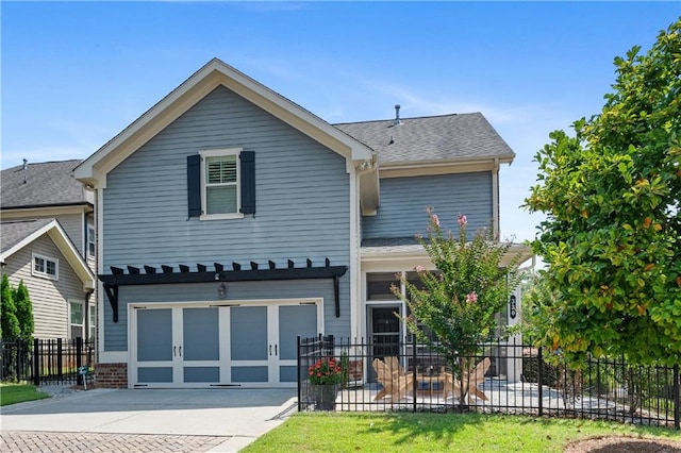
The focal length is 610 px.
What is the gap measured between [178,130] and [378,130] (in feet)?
27.6

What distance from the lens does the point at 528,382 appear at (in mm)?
16047

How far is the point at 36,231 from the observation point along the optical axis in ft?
69.7

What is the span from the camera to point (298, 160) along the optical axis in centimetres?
1534

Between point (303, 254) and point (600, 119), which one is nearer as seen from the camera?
point (600, 119)

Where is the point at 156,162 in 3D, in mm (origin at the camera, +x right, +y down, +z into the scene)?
(-4802, -1684, 16000)

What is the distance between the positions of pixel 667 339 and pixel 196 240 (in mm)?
11745

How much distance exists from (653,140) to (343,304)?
31.2 ft

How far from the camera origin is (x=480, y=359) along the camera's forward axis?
38.2 feet

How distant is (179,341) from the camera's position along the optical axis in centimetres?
1561

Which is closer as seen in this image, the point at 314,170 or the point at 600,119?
the point at 600,119

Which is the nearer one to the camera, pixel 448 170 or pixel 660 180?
pixel 660 180

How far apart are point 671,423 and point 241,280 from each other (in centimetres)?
957

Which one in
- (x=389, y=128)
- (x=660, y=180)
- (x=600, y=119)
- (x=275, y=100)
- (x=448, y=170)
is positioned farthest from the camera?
(x=389, y=128)

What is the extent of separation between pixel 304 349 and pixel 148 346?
549 centimetres

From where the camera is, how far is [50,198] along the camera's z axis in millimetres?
25547

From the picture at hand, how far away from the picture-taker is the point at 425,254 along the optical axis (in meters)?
15.4

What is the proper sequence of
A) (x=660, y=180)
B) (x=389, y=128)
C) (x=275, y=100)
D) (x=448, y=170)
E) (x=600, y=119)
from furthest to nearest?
(x=389, y=128) → (x=448, y=170) → (x=275, y=100) → (x=600, y=119) → (x=660, y=180)

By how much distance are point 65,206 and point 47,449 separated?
1858 cm

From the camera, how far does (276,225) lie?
15336 mm

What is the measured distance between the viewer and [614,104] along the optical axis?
7.07 m

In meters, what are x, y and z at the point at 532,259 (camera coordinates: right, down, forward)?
(5.06, 0.88, 16.11)

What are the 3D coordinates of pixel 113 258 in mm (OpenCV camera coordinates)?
(-5932, 847, 15969)
